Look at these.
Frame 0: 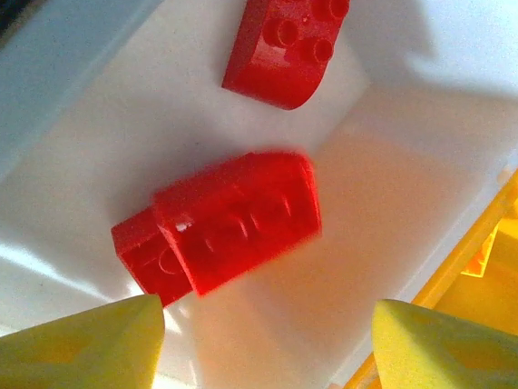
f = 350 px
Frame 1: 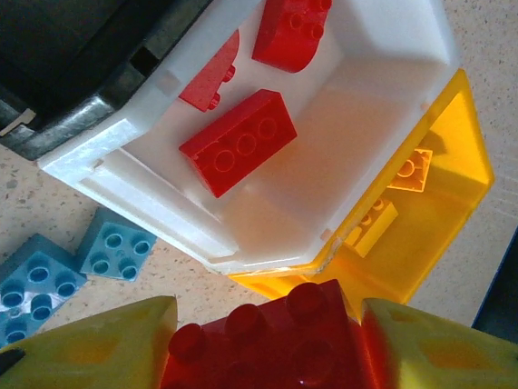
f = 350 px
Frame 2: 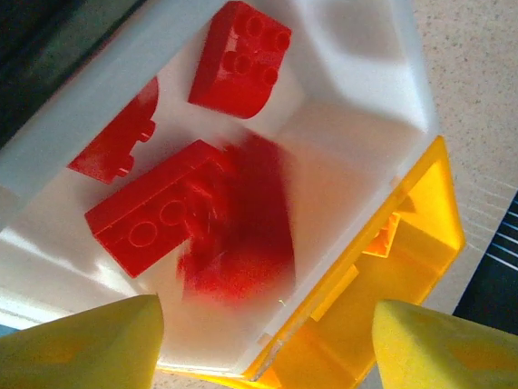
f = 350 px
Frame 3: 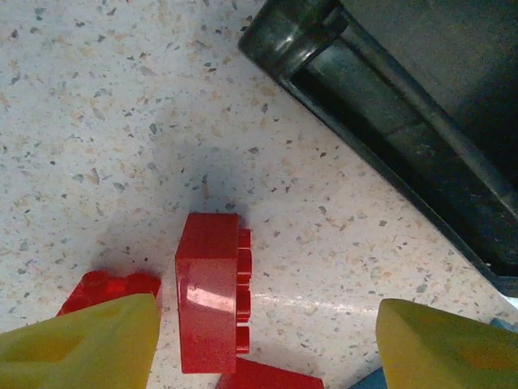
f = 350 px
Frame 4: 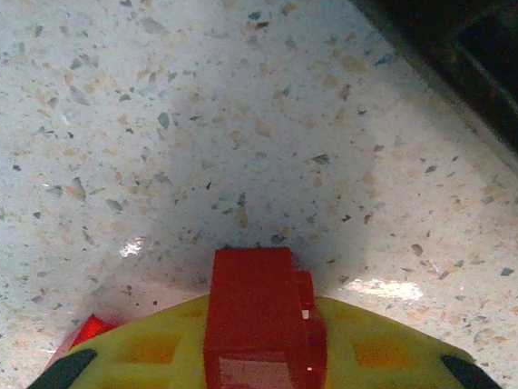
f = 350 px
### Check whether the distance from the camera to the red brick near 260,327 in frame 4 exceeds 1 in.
Yes

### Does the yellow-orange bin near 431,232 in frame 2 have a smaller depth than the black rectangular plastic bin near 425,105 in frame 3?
No

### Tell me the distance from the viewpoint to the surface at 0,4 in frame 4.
2.7 in

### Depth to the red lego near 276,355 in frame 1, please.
2.9 in

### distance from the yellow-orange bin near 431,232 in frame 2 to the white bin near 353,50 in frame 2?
6.0 in

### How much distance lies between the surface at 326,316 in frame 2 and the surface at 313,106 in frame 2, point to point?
5.9 in

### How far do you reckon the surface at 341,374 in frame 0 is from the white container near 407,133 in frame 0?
3.7 in

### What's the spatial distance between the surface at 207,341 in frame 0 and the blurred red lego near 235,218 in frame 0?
2.5 in

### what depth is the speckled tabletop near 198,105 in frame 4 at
3.0 in

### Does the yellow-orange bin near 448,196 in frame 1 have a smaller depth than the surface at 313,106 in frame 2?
No

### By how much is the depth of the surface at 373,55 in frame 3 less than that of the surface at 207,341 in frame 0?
3.0 in

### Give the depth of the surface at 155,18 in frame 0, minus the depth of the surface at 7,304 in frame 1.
-2.0 in

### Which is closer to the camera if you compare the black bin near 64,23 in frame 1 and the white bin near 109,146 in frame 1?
The white bin

